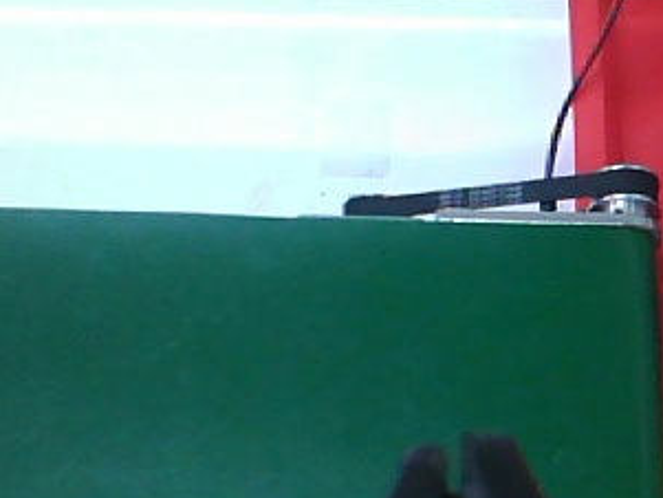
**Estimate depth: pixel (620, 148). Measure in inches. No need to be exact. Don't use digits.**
Eighteen inches.

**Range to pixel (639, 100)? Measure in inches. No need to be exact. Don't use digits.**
Nineteen inches.

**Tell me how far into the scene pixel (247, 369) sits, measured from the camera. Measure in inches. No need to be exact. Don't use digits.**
Fourteen inches.

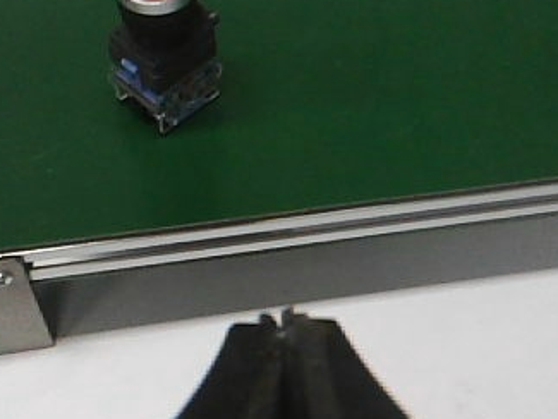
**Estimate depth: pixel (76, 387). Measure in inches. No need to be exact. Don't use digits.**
Fourteen inches.

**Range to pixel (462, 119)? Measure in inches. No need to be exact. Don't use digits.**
Fourteen inches.

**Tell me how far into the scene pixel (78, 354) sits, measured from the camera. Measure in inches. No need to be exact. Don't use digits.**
Fourteen inches.

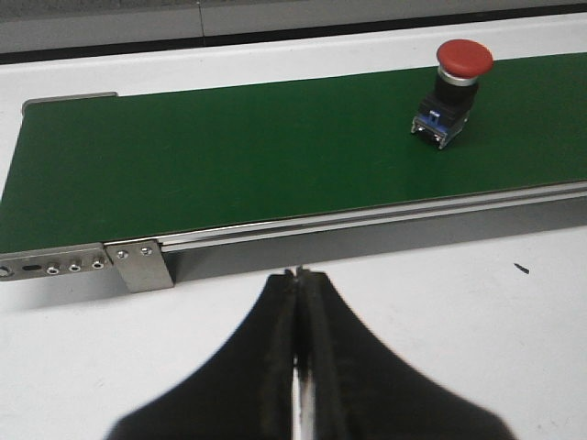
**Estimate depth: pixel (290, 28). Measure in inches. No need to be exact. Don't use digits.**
Twenty-two inches.

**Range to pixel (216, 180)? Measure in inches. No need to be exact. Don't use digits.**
Thirteen inches.

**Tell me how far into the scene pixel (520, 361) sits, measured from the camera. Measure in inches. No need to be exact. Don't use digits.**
Thirteen inches.

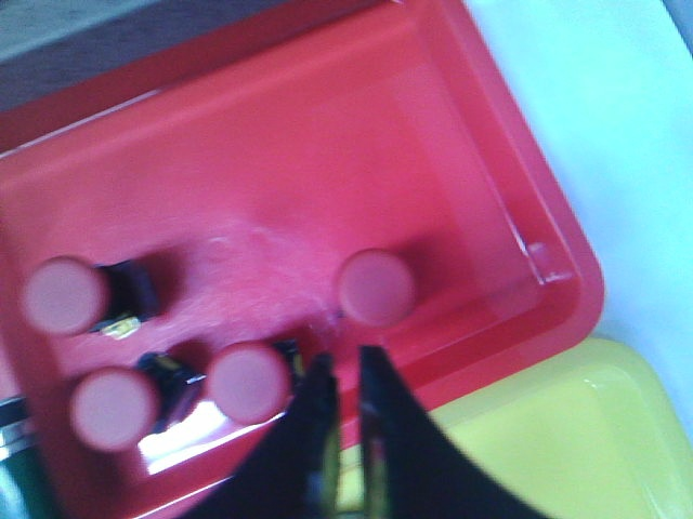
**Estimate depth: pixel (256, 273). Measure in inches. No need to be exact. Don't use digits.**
Thirteen inches.

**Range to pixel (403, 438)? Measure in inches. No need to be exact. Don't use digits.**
Three inches.

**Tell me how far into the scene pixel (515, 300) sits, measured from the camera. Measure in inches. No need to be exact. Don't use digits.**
Twelve inches.

